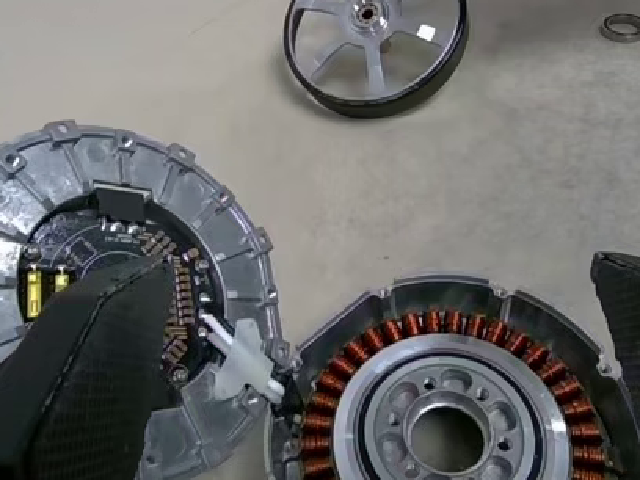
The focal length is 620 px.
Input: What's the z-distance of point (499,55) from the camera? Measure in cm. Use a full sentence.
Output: The z-distance from the camera to point (499,55) is 27.4 cm.
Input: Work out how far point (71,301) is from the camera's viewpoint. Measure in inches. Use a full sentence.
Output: From where the picture was taken, point (71,301) is about 3.0 in away.
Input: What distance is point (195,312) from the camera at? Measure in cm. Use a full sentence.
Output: From the lens, point (195,312) is about 14.5 cm away.
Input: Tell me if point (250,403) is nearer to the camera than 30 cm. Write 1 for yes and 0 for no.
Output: 1
